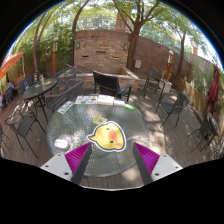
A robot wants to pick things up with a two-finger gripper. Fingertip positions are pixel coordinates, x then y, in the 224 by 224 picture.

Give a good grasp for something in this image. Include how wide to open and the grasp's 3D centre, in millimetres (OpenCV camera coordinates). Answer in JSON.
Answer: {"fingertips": [[59, 149], [62, 139]], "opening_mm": 77, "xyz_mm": [-308, 199, 437]}

